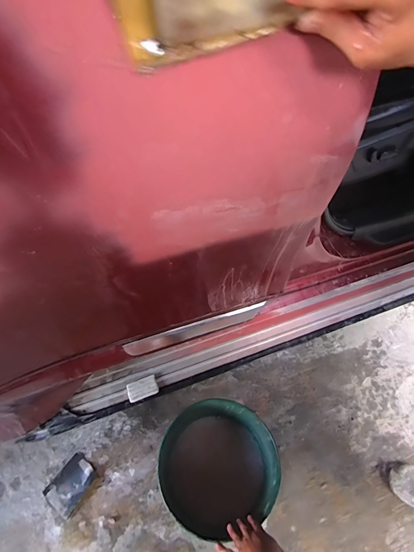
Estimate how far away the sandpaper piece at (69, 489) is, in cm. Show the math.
Edge pixels: (90, 462), (51, 508)
Physical size ≈ 18.6 cm
Apparent size = √((90 − 51)² + (508 − 462)²) = 60 px
Focal length ≈ 320 px
Distance = focal length × physical size ÷ apparent size = 320 × 18.6 ÷ 60 = 99.2 cm
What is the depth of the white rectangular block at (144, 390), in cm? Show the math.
Edge pixels: (127, 394), (157, 383)
Physical size ≈ 8.4 cm
Apparent size = √((157 − 127)² + (394 − 383)²) = 32 px
Distance = focal length × physical size ÷ apparent size = 320 × 8.4 ÷ 32 = 84.0 cm
